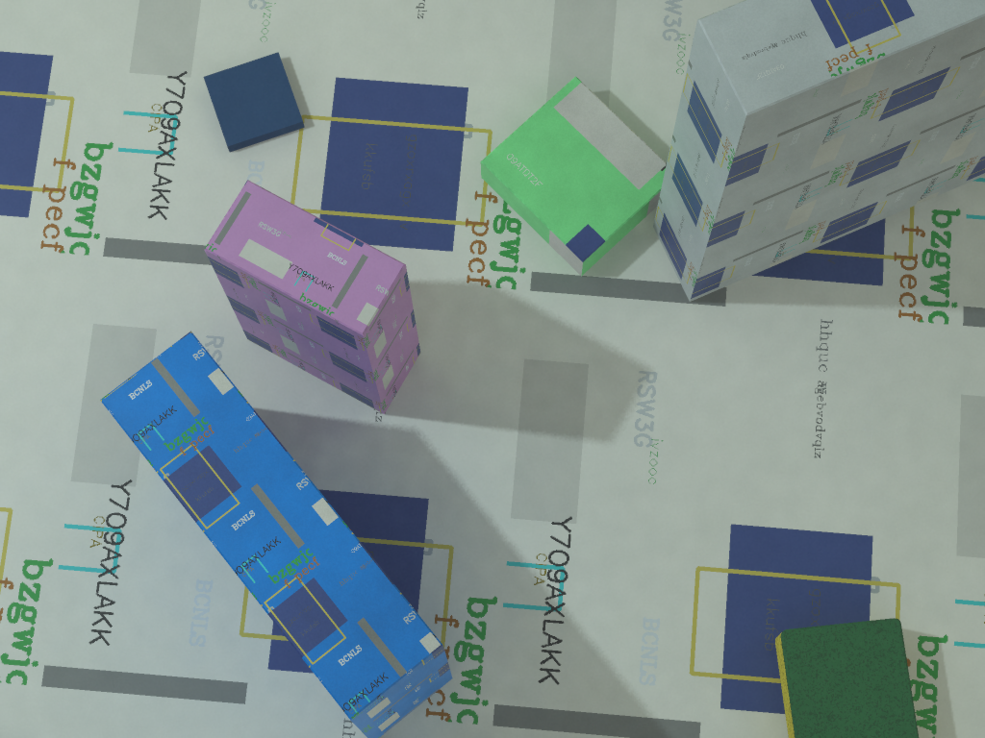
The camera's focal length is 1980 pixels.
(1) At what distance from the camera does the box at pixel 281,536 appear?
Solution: 960 millimetres
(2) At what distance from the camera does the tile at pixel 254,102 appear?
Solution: 1176 millimetres
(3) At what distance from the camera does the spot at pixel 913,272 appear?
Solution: 1156 millimetres
